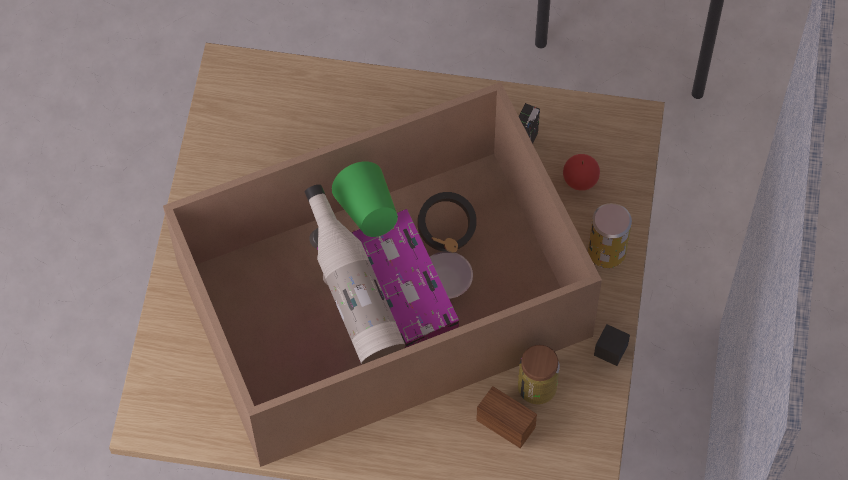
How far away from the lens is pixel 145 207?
4.71 m

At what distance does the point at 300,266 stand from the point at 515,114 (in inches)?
18.06

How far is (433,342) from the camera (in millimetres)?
3326

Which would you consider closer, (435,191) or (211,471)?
(435,191)

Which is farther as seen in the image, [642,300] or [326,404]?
[642,300]

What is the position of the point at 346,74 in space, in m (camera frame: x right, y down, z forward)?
(-0.139, -0.298, 3.807)

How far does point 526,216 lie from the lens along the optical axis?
12.015 ft

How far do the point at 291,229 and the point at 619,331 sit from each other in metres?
0.60

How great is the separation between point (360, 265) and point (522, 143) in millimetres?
354

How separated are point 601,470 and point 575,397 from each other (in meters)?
0.14

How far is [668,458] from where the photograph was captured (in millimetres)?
4430

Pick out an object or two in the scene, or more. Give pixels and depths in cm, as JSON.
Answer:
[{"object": "can", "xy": [609, 235], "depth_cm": 352.1}]

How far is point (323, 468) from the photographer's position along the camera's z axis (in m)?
3.47

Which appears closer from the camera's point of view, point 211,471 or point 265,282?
point 265,282

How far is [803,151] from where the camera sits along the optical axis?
3247 mm

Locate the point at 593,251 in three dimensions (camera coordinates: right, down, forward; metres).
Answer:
(0.288, 0.020, 3.596)

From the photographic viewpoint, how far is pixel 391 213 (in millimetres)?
3436

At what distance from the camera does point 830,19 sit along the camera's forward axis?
3.26 metres
